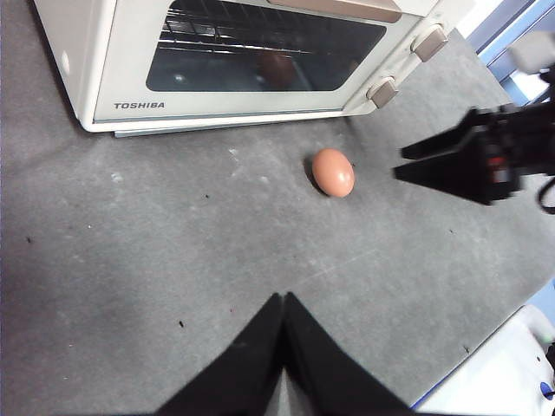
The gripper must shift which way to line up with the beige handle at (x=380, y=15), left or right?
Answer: right
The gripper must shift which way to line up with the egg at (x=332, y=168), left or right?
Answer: right
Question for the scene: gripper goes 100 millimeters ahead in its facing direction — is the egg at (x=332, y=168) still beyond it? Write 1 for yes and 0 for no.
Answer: 1
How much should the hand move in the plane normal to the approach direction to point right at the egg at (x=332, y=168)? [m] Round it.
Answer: right 0.05; down 0.04
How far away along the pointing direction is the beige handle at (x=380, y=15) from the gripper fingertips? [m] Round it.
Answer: 0.23
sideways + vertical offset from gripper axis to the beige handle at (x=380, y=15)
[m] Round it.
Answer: right 0.07; up 0.10
